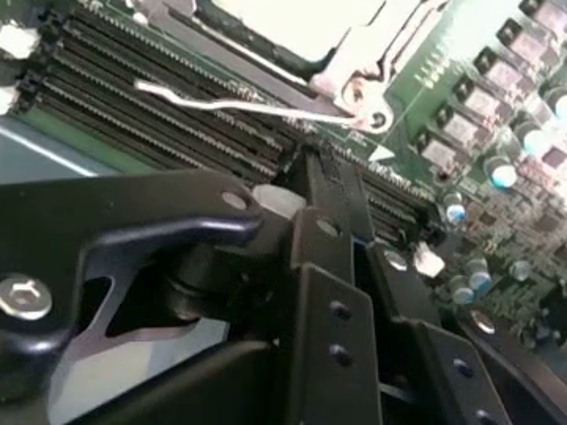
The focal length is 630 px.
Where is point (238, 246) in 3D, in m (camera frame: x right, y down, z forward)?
(-0.008, 0.006, 0.114)

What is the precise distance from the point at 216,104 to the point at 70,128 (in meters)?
0.05

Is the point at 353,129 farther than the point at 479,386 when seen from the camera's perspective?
Yes

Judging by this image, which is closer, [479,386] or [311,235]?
[479,386]

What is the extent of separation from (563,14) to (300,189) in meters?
0.10

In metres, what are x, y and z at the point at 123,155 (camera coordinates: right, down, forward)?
(-0.055, -0.020, 0.213)

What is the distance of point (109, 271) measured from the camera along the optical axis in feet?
0.31

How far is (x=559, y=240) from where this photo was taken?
9.07 inches

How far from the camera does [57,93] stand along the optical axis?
0.657 ft

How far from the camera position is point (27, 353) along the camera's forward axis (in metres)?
0.07

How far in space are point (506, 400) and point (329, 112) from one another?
0.12 meters

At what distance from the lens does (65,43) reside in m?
0.19

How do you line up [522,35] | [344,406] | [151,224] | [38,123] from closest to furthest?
[344,406]
[151,224]
[522,35]
[38,123]

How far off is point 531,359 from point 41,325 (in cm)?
8.8

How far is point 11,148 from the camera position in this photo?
0.654ft

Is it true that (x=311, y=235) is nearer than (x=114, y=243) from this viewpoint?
No

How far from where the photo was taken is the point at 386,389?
3.72 inches

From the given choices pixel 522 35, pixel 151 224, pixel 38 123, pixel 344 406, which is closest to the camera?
pixel 344 406

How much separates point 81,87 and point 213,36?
47mm

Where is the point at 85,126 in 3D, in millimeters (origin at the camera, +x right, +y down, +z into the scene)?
(-65, -28, 206)

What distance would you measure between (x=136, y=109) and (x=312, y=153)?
2.82 inches

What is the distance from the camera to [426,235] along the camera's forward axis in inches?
8.44

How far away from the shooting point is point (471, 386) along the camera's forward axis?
0.300 ft
